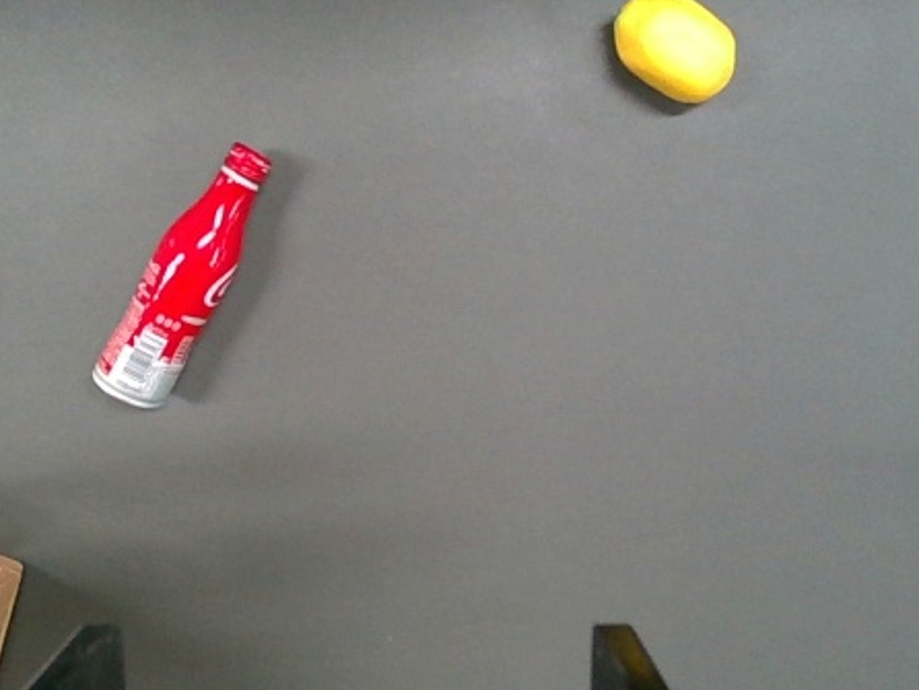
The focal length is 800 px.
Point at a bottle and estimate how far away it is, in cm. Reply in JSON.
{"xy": [194, 262], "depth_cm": 50.7}
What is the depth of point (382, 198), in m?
0.546
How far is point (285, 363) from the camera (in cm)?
56.9
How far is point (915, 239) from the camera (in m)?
0.545
